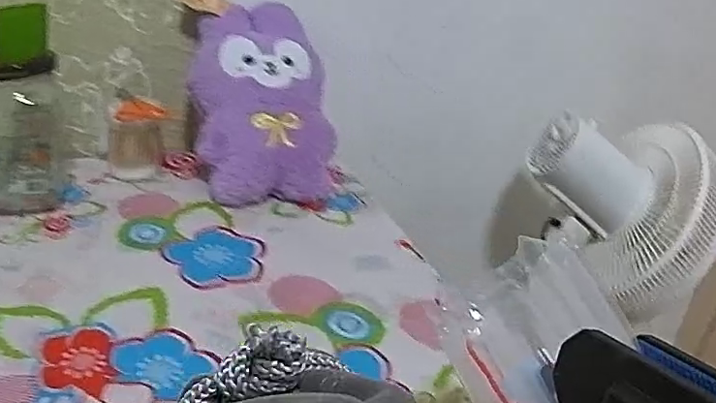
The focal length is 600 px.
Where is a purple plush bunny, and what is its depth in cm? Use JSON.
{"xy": [256, 76], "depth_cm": 54.3}
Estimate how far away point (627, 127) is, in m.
0.82
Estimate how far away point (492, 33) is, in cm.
68.9
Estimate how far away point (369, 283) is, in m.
0.46
